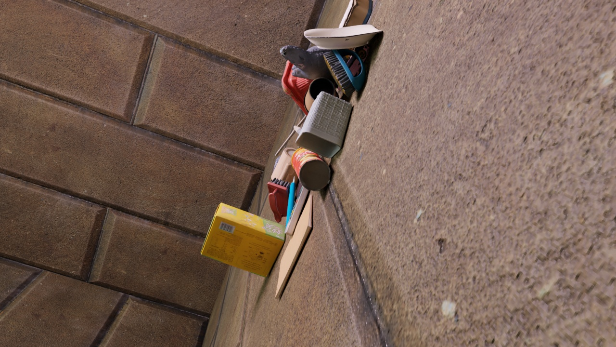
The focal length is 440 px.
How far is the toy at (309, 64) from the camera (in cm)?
113.5
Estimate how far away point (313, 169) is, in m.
0.99
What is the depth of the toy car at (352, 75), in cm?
103.2
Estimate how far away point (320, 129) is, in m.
0.93
